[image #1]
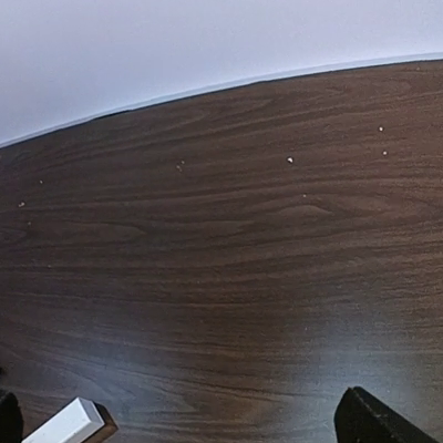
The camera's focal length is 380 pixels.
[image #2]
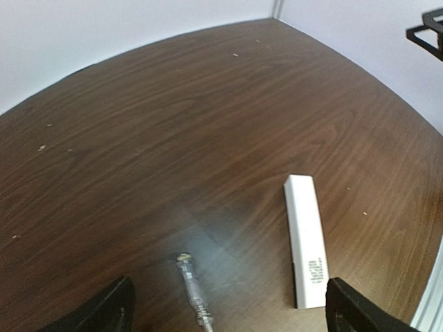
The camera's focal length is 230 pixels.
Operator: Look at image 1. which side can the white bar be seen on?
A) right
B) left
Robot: B
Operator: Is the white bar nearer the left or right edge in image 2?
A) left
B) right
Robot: B
